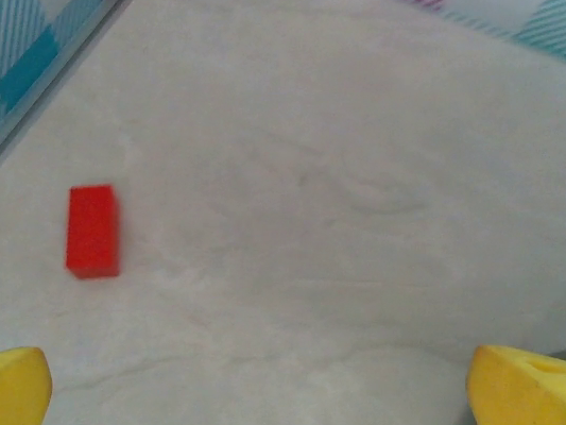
Q1. In terms of distance to the camera, which is greater: the spot at pixel (24, 192) or the spot at pixel (358, 181)? Use a full sentence.
A1. Between the spot at pixel (24, 192) and the spot at pixel (358, 181), the greater distance from the camera belongs to the spot at pixel (358, 181).

Q2. From the camera, how far is the spot at pixel (509, 400)? A rough figure will do. Use a full sentence.
A2. The z-distance from the camera to the spot at pixel (509, 400) is 8 centimeters.

Q3. Find the distance between the spot at pixel (342, 28) and the camera. A rough figure will do. Use a full sentence.
A3. The z-distance from the camera to the spot at pixel (342, 28) is 43 centimeters.

Q4. Find the distance between the spot at pixel (24, 192) and the spot at pixel (361, 273). A rough figure will do. Use a full sentence.
A4. Taking depth into account, the spot at pixel (24, 192) and the spot at pixel (361, 273) are 26 centimeters apart.

Q5. Along the viewing direction, how far away is the spot at pixel (120, 332)? A rough figure will do. Use a full sentence.
A5. The depth of the spot at pixel (120, 332) is 27 centimeters.

Q6. What's the camera depth reading for the spot at pixel (99, 137)? A rough figure will do. Use a full sentence.
A6. Seen from the camera, the spot at pixel (99, 137) lies at a depth of 33 centimeters.

Q7. Depth estimate for the spot at pixel (361, 273), please. A rough figure will do. Use a full sentence.
A7. The image puts the spot at pixel (361, 273) at a depth of 32 centimeters.

Q8. If you stretched a string from the spot at pixel (509, 400) straight to the spot at pixel (99, 137), how long would it be? A rough figure will do. Use a full sentence.
A8. Measured point to point, the spot at pixel (509, 400) and the spot at pixel (99, 137) are 33 centimeters apart.

